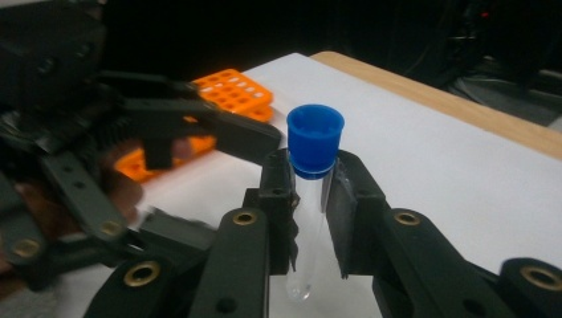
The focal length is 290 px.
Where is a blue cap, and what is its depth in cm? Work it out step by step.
Location: (314, 121)
Edge pixels: (316, 105), (316, 178)
Apparent size = 178 - 105 = 73 px
Physical size: about 1.9 cm
Distance from the camera = focal length * physical size / apparent size = 290 * 1.9 / 73 = 7.5 cm
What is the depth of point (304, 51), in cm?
154.7
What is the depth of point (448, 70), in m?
1.620
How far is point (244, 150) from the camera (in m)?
0.171
